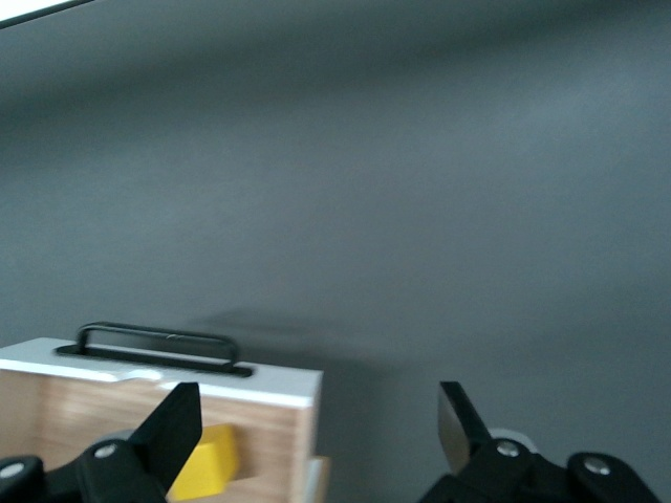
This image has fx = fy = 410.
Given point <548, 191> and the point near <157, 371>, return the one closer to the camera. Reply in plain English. Pretty sure it's the point near <157, 371>.
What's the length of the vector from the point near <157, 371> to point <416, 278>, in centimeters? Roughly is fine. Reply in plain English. Roughly 32 centimeters in a straight line.
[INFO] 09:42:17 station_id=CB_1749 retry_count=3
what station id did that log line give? CB_1749
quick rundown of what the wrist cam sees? A wooden box with a white top and a black handle sits at the lower left, with a yellow object by its wooden side. Two black gripper fingers come in from the bottom edge. The rest is mostly a plain grey background.
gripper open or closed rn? It's open, with the two fingers well apart.
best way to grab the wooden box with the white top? Close the fingers around the raised bar of the black handle and keep the box level as you lift.
